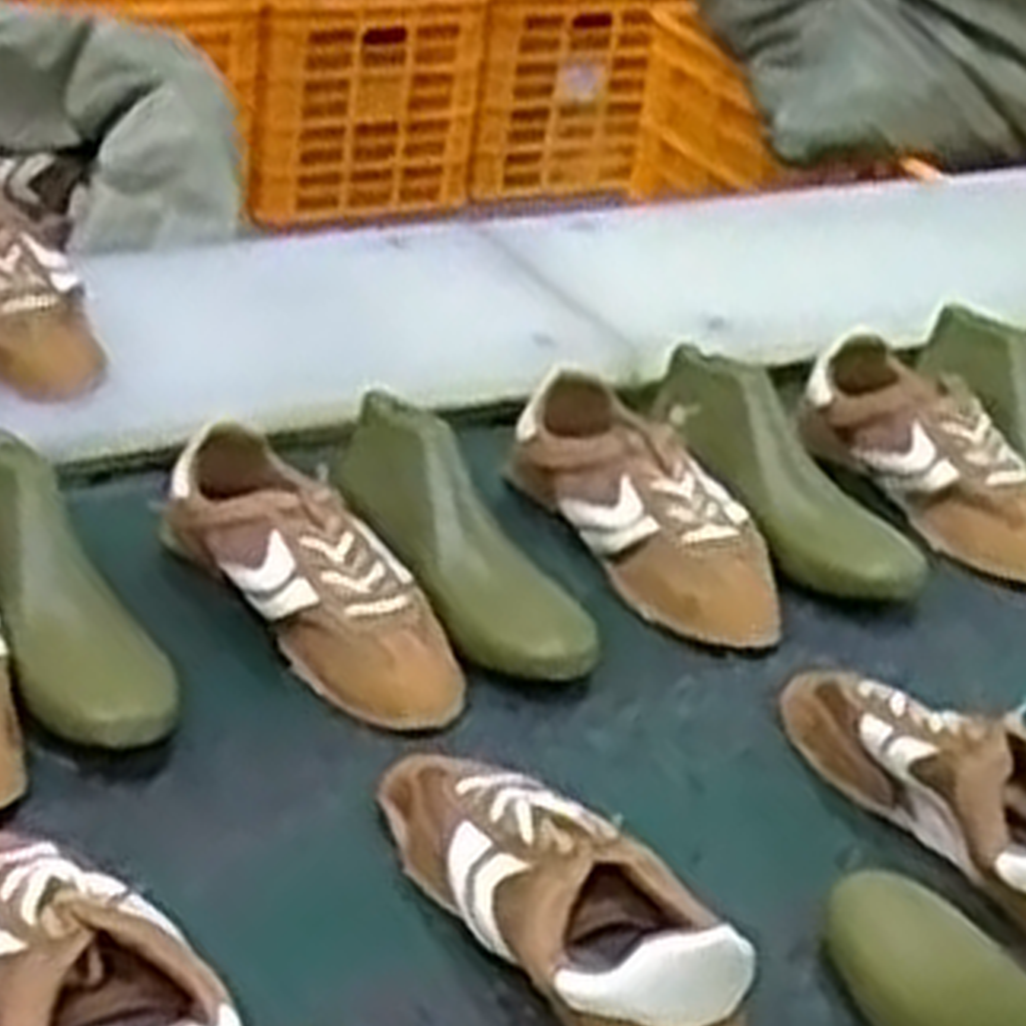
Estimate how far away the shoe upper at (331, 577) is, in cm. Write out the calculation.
Opposite edges: (183, 447), (456, 722)
Physical size: about 22.0 cm
Apparent size = sqrt((456 - 183)^2 + (722 - 447)^2) = 387 px
Focal length: about 2110 px
Distance from the camera = focal length * physical size / apparent size = 2110 * 22.0 / 387 = 119.9 cm
